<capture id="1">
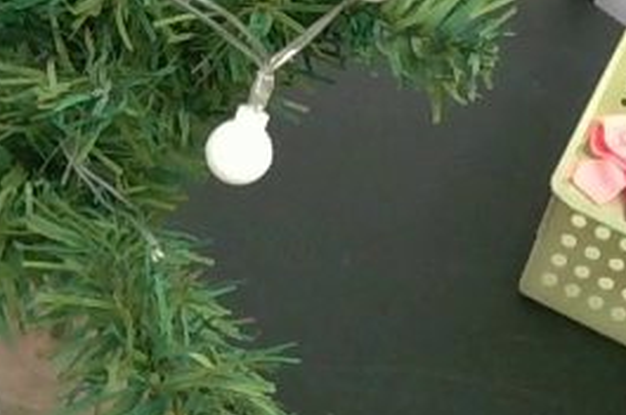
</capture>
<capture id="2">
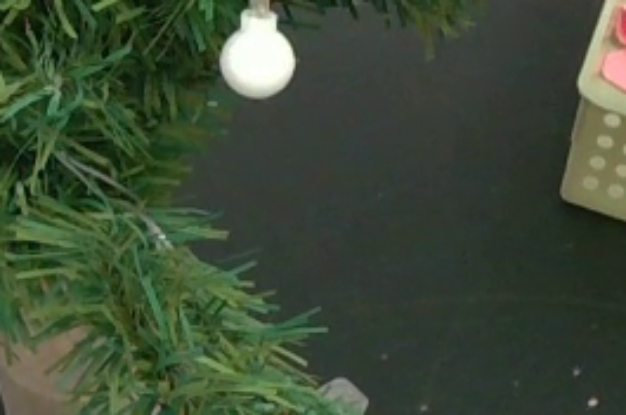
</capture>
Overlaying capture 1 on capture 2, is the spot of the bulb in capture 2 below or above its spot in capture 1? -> above
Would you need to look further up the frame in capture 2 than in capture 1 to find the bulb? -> yes
